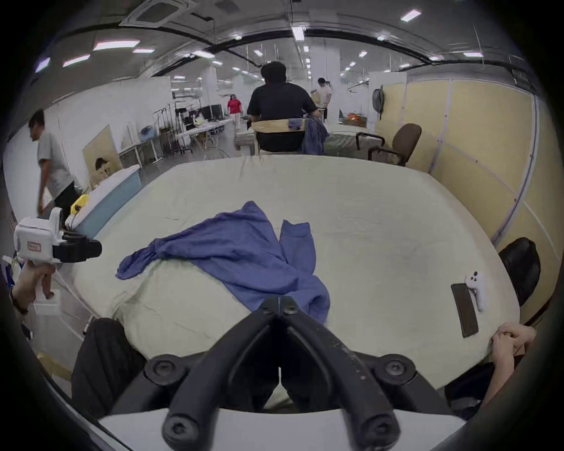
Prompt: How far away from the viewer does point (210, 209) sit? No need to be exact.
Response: around 60 centimeters

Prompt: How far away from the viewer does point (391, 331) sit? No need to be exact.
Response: around 24 centimeters

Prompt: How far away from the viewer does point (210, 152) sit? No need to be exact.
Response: around 180 centimeters

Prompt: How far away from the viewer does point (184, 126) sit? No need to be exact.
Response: around 425 centimeters

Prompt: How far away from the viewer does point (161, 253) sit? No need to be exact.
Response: around 40 centimeters

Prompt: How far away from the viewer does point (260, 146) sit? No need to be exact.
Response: around 130 centimeters

